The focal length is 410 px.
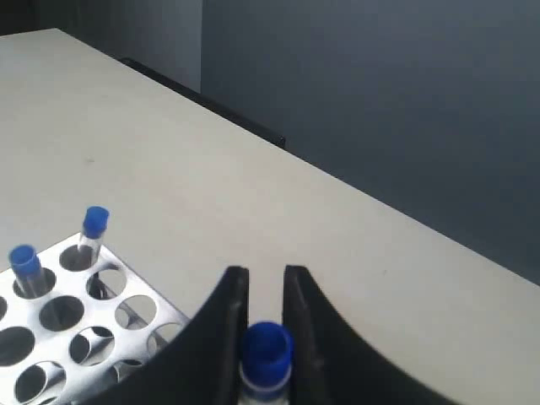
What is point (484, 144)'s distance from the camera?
64.9 centimetres

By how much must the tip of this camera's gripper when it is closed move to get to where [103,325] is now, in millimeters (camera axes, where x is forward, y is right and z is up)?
(94, -84, -40)

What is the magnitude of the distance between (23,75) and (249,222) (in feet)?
1.417

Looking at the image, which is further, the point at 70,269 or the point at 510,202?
the point at 510,202

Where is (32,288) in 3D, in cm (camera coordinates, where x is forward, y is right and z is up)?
(21.3, -12.0, -5.3)

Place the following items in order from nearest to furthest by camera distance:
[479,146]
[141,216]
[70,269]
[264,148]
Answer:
[70,269] < [141,216] < [264,148] < [479,146]

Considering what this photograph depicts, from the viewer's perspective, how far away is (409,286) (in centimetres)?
38.4

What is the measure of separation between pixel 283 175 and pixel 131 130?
0.203 metres

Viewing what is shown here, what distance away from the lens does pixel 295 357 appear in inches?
3.70

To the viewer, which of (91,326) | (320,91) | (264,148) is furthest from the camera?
(320,91)

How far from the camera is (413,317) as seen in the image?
35.6 centimetres

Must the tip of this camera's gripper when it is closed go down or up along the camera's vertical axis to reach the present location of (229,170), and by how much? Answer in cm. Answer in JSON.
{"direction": "up", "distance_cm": 4.9}

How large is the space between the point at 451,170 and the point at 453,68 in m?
0.166

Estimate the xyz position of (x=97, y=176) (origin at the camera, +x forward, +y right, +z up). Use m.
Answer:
(0.445, -0.183, 0.008)

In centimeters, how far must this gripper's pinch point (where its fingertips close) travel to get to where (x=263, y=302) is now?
23.5

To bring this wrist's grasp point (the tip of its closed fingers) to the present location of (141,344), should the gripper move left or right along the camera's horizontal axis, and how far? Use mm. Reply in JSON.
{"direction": "left", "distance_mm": 63}

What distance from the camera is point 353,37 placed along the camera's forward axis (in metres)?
0.735

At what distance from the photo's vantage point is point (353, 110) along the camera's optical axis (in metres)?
0.793

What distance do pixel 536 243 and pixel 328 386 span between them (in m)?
0.718

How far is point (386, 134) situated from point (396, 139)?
0.76 inches

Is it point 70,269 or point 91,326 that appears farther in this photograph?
point 70,269

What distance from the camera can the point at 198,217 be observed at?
41.6cm

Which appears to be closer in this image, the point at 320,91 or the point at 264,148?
the point at 264,148

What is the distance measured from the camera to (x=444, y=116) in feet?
2.218

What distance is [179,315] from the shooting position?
0.734ft

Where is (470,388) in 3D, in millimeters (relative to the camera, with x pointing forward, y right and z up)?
(310, 149, -151)

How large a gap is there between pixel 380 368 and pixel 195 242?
0.331 m
